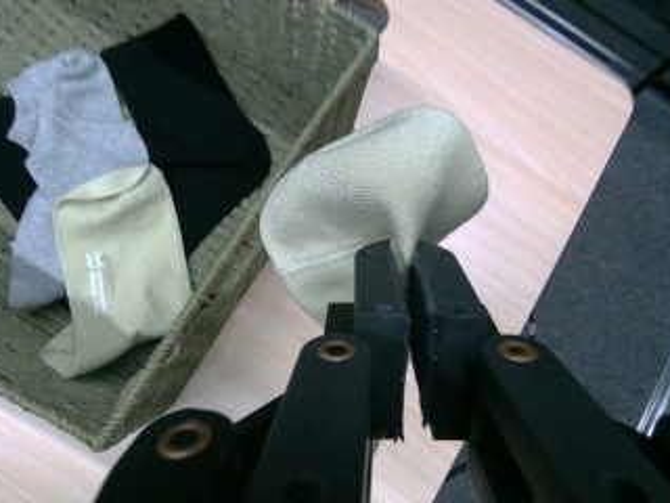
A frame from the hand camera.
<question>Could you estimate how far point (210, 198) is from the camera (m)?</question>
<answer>About 0.345 meters.</answer>
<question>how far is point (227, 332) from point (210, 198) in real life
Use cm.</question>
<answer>My estimate is 10.0 centimeters.</answer>
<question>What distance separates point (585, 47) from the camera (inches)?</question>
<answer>42.6 inches, roughly.</answer>
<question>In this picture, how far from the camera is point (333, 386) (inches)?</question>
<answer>Approximately 2.5 inches.</answer>
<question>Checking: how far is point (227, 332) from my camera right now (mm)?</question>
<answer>341 millimeters, roughly.</answer>
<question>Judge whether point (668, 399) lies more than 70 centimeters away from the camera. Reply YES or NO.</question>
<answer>YES</answer>
